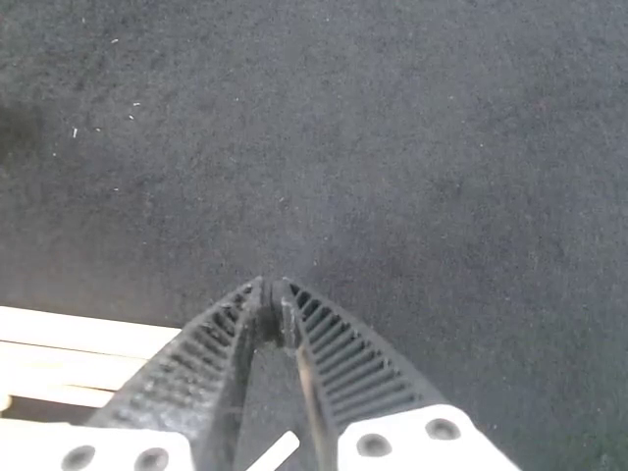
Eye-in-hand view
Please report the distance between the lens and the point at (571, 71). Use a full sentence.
The camera sees the point at (571, 71) at a depth of 7.1 inches.

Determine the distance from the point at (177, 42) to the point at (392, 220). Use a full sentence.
The direct distance between the point at (177, 42) and the point at (392, 220) works out to 4.4 inches.

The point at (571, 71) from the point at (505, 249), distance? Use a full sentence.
As the crow flies, the point at (571, 71) to the point at (505, 249) is 3.1 inches.

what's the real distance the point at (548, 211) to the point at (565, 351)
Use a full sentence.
The estimated distance from the point at (565, 351) to the point at (548, 211) is 2.0 inches.

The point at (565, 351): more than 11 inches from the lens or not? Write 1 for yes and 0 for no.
0

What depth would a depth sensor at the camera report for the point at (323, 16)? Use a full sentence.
The distance between the camera and the point at (323, 16) comes out to 7.3 inches.

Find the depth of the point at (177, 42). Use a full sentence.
The point at (177, 42) has a depth from the camera of 7.2 inches.

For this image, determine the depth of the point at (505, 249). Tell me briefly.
The scene depth at the point at (505, 249) is 6.5 inches.

